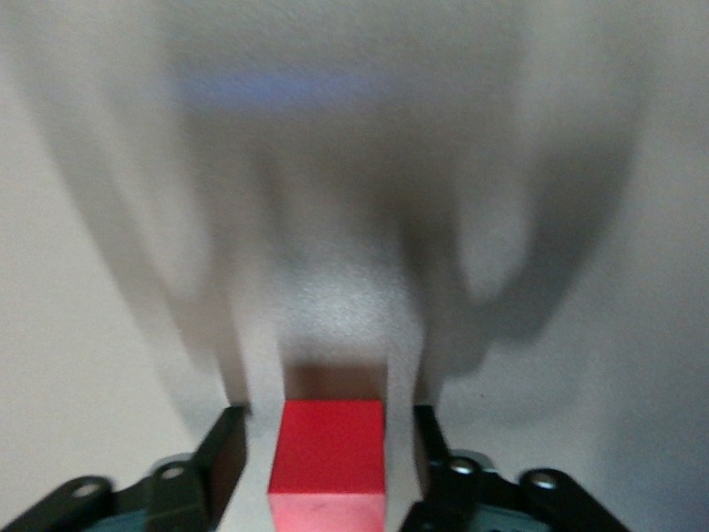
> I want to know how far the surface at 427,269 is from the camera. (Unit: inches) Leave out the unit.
5.0
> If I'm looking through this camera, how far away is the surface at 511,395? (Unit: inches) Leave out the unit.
6.1
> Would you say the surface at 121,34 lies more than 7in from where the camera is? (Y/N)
N.
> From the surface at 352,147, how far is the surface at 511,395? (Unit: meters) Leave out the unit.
0.107
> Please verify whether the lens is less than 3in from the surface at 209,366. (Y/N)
N.
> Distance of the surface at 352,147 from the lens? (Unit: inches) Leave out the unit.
4.3
